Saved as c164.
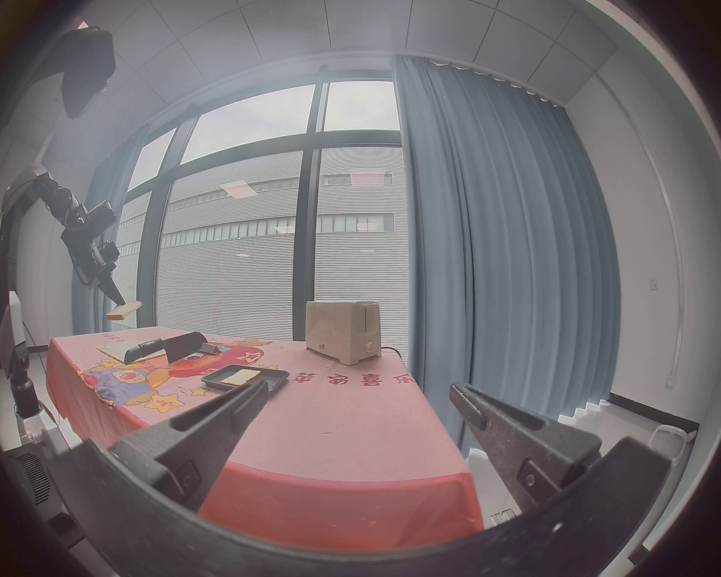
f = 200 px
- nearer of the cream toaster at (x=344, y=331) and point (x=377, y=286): the cream toaster at (x=344, y=331)
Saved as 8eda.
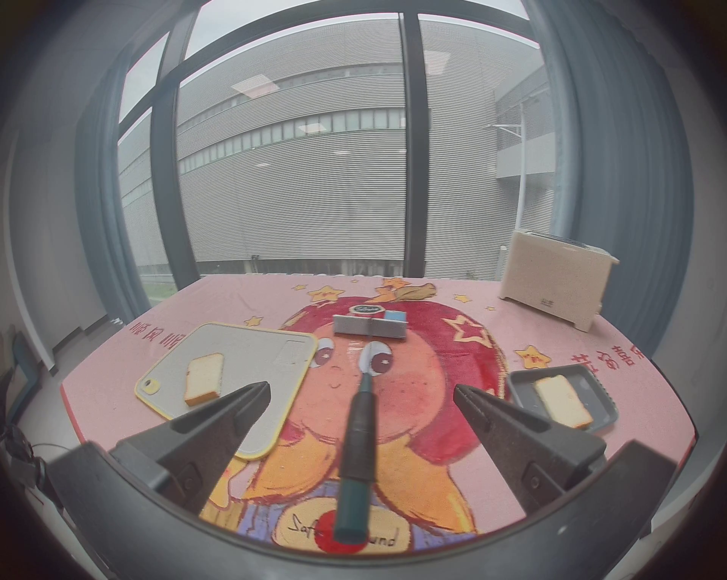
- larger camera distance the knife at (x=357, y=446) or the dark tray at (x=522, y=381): the dark tray
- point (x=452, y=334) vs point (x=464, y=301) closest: point (x=452, y=334)
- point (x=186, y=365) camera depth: 22.5 cm
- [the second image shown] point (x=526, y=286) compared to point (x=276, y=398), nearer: point (x=276, y=398)
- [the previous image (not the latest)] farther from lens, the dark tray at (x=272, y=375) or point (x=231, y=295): point (x=231, y=295)
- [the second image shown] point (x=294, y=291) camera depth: 46.3 cm
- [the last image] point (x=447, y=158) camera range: 62.1 cm
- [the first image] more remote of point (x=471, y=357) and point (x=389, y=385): point (x=471, y=357)
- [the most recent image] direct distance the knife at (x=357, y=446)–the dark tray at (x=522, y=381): 22.5 cm
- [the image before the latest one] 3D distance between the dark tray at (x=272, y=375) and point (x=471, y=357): 87.1 cm
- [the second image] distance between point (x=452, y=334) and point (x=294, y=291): 35.5 cm
